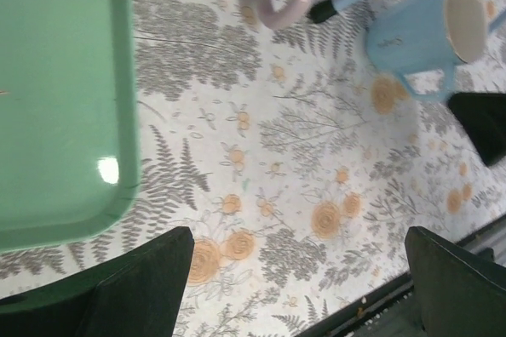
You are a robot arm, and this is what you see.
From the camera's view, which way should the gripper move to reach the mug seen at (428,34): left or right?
right
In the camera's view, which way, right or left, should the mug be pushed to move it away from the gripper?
right
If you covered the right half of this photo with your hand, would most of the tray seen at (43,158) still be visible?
yes
